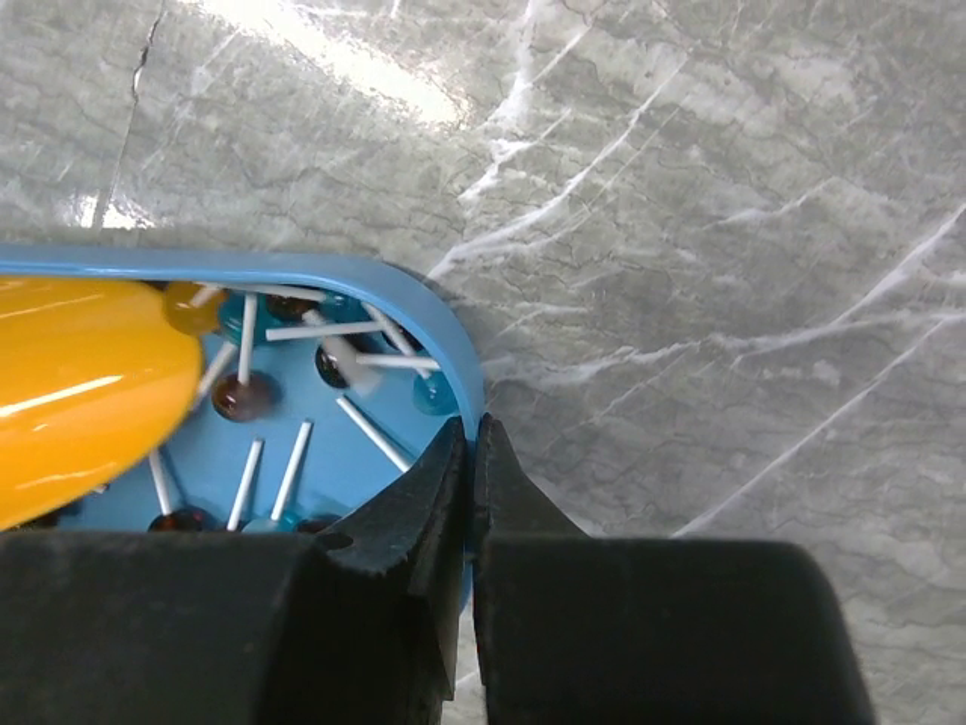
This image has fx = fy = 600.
is the gripper right of the yellow scoop at x=98, y=378
(Y/N)
Y
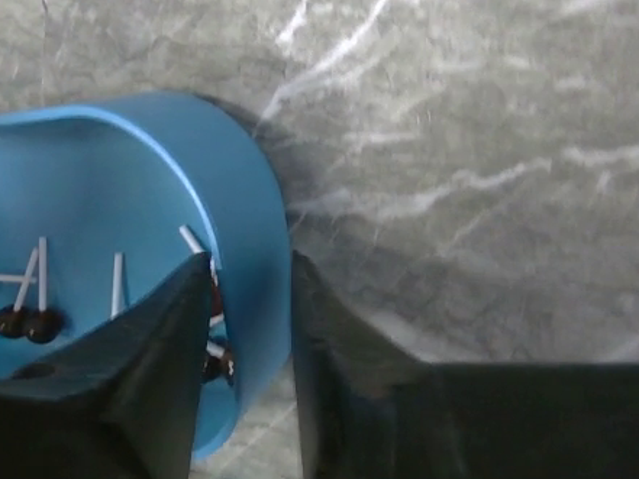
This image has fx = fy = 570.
is the gripper right of the blue tub at x=105, y=178
(Y/N)
Y
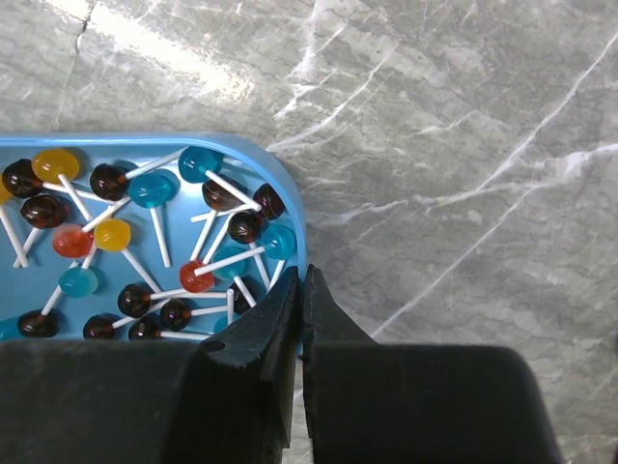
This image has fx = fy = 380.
is the gripper right of the blue tray at x=26, y=289
(Y/N)
Y
